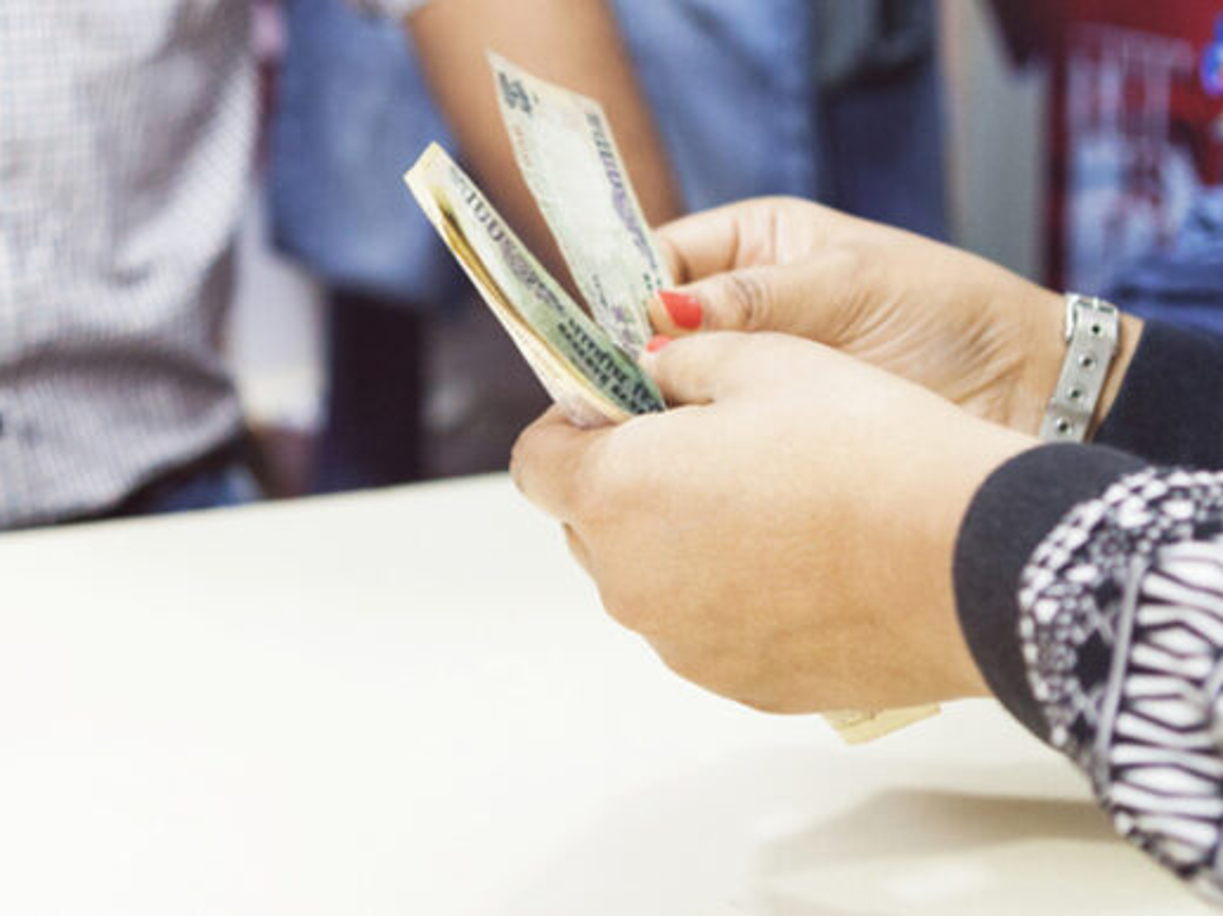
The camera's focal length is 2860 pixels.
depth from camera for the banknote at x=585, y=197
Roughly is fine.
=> 95 cm.
